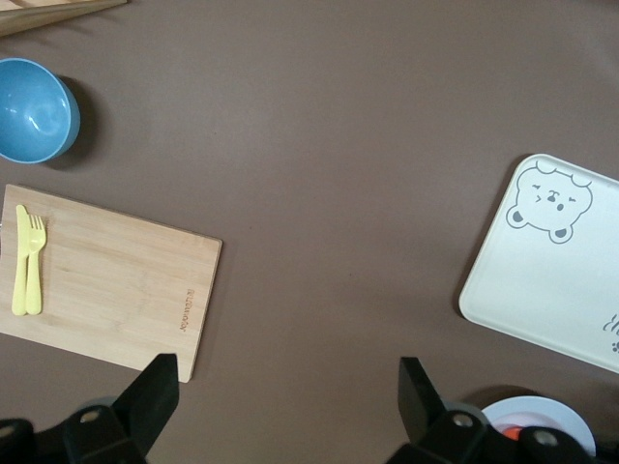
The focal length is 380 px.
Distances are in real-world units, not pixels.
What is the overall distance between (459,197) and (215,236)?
1.218 ft

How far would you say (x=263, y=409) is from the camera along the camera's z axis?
0.614 m

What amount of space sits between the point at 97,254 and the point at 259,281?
249mm

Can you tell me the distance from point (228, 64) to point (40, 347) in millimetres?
539

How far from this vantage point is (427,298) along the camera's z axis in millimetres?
580

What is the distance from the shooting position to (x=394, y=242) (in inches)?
22.33

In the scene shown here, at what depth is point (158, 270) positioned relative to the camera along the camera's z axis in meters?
0.566

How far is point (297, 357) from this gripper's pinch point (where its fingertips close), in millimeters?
454

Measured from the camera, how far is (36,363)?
1.990 feet

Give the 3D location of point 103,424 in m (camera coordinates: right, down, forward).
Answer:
(-0.057, 0.051, 0.100)

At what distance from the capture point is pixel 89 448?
0.289 feet

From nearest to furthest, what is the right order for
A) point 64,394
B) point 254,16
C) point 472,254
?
point 254,16 < point 472,254 < point 64,394

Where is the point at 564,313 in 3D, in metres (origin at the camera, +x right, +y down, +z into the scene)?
(0.390, 0.120, 0.576)

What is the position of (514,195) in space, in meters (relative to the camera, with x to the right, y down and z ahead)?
(0.297, -0.060, 0.550)

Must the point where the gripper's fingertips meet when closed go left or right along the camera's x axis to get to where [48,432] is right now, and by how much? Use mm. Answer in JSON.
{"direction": "left", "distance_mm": 64}

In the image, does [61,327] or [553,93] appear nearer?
[553,93]

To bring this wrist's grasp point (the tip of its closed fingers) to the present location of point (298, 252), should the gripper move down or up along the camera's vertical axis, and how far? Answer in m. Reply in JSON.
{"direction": "up", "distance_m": 0.037}

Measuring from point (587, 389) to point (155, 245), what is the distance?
71.7cm

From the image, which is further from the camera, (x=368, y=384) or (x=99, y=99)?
(x=368, y=384)

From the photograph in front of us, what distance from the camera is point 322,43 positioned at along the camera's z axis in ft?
1.717

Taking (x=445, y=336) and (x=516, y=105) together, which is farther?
(x=445, y=336)

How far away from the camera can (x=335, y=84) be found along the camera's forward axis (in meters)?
0.532

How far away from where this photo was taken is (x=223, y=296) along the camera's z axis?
0.584 m

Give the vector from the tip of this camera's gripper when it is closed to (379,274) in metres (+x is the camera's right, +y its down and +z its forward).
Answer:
(0.113, -0.004, 0.411)

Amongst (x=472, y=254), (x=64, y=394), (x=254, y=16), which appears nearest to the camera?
(x=254, y=16)

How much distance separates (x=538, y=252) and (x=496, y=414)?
0.860 feet

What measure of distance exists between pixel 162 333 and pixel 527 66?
669 millimetres
